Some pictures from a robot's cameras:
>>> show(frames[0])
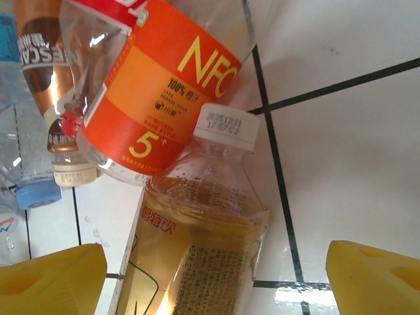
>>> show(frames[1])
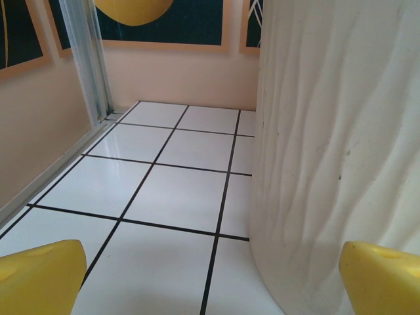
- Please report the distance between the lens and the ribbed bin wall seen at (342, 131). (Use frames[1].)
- It's roughly 100 millimeters from the lens.
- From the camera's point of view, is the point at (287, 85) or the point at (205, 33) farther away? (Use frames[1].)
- The point at (205, 33) is further.
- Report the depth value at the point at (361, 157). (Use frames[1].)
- It's about 96 millimeters away.
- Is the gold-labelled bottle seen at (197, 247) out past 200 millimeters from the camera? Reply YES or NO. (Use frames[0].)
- NO
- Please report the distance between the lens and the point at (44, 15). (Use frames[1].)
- 369 millimeters or so.
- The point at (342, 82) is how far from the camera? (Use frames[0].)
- 129 millimeters, roughly.
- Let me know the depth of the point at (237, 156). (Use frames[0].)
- 123 millimeters, roughly.
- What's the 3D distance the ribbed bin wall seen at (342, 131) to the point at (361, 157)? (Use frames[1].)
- They're about 12 millimeters apart.
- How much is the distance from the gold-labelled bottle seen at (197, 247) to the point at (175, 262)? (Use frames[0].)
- About 11 millimeters apart.
